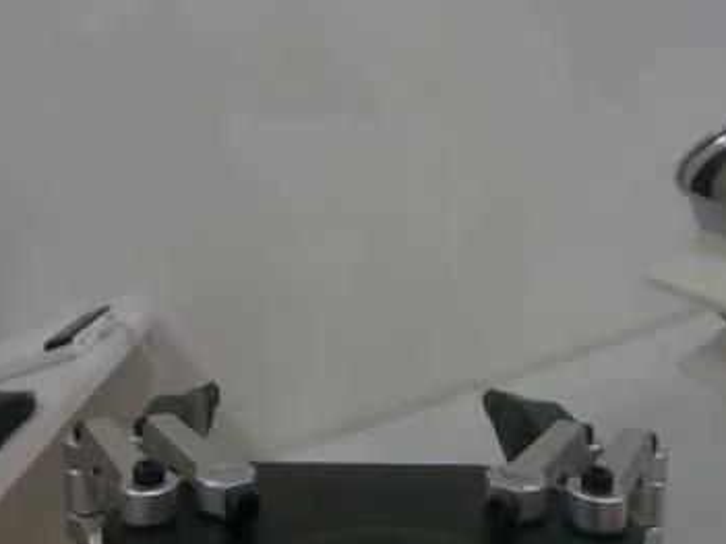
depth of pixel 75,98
66.8 centimetres from the camera.
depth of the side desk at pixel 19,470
46.5 centimetres from the camera.
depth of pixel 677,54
64.3 centimetres from the camera.
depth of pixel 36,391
58.7 centimetres from the camera.
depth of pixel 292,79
65.8 centimetres from the camera.
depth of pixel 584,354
72.3 centimetres from the camera.
